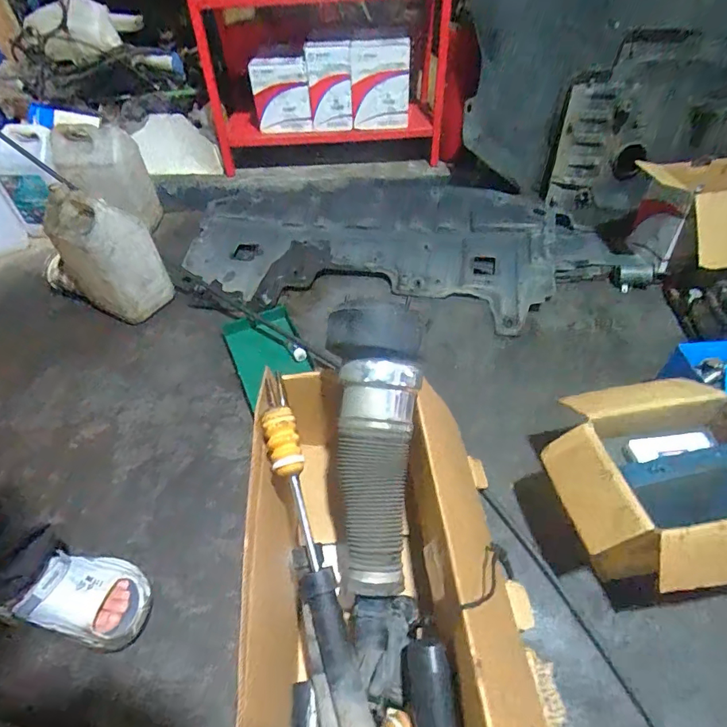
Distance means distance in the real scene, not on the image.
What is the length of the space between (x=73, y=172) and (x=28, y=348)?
1.962 feet

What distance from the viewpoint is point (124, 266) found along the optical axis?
116.9cm

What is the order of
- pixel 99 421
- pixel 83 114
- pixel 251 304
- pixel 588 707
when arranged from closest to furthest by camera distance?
1. pixel 588 707
2. pixel 99 421
3. pixel 251 304
4. pixel 83 114

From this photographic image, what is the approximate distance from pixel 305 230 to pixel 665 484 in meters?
1.226

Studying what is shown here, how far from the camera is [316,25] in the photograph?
1427 millimetres

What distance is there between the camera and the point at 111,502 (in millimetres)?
935

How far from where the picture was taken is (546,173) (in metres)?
1.462

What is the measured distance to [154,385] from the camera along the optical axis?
3.641 feet

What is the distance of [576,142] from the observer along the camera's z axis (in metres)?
1.487

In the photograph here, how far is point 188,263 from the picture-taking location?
4.572 ft

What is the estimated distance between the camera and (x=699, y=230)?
125.7 cm

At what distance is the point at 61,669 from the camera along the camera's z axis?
28.19 inches

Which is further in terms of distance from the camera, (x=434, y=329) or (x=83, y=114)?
(x=83, y=114)

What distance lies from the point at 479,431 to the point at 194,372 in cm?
73.1

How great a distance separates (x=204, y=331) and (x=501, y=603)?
994mm

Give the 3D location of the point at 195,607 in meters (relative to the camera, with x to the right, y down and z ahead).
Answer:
(-0.297, 0.433, 0.783)

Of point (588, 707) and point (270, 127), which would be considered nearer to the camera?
point (588, 707)

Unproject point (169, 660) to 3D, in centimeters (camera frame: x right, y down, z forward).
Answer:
(-32.4, 49.5, 73.7)

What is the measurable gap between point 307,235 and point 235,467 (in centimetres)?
83.0

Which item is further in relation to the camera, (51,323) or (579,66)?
(51,323)

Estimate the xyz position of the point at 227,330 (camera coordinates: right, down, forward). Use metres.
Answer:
(-0.387, -0.094, 1.253)

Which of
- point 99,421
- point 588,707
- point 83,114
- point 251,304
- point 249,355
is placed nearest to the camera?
point 588,707

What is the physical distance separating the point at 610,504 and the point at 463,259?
880 mm
